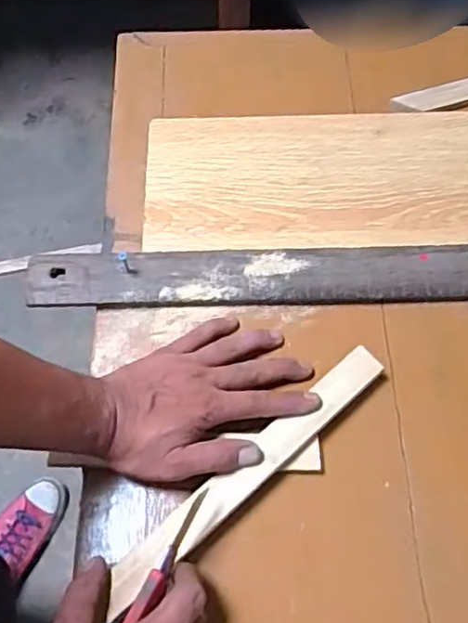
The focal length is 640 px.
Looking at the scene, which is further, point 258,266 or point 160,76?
point 160,76

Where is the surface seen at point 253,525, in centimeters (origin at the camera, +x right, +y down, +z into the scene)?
(1.4, 15.9, 48.5)

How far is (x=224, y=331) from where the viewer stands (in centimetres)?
53.9

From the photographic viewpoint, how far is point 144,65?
26.83 inches

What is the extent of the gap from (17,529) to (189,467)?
2.861ft

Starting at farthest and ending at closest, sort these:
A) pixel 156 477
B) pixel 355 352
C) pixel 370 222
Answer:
pixel 370 222, pixel 355 352, pixel 156 477

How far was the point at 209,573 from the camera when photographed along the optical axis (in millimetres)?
472

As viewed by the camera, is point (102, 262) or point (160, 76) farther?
point (160, 76)

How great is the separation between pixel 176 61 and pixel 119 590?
520mm

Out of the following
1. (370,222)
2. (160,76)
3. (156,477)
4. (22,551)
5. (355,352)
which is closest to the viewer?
(156,477)

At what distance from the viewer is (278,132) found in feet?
2.05

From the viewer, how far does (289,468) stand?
491 mm

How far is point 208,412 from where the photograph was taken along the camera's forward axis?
1.577 ft

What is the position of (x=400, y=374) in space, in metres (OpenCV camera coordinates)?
(0.137, 0.051, 0.530)

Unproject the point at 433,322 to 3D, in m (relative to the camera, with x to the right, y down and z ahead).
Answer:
(0.169, 0.009, 0.547)

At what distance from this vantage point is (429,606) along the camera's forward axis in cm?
45.8

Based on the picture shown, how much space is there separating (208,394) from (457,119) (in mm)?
379

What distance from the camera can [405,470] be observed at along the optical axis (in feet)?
1.63

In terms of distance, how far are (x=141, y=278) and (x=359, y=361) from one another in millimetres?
198

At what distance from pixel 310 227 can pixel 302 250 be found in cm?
2.7

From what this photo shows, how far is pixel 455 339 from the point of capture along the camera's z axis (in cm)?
54.0

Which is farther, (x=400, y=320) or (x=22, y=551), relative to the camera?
(x=22, y=551)

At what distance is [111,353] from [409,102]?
392mm
